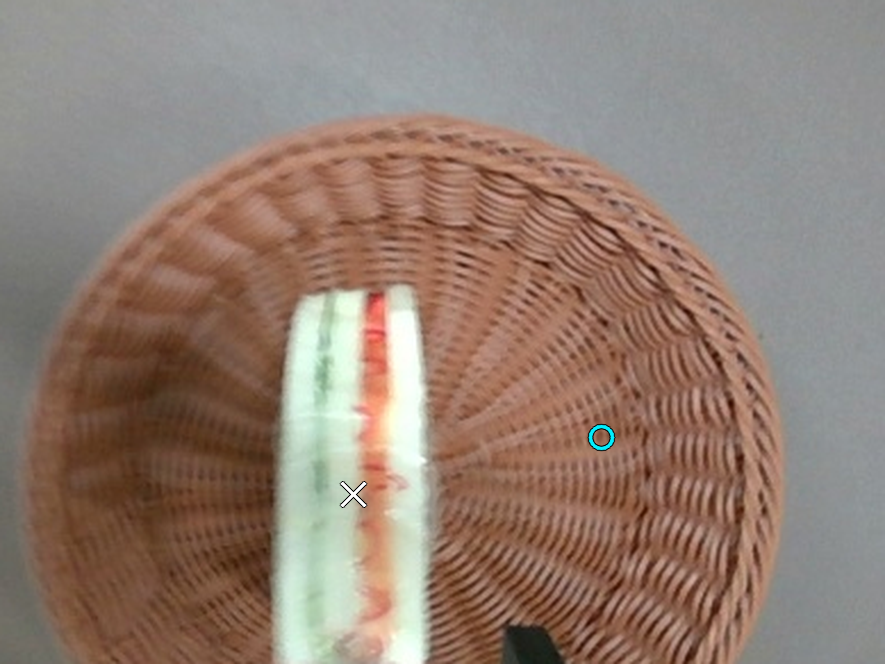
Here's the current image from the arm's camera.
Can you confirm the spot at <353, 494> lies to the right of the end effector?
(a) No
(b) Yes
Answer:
b
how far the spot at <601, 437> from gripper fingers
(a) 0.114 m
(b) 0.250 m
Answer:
b
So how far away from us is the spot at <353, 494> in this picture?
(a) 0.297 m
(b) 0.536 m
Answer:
a
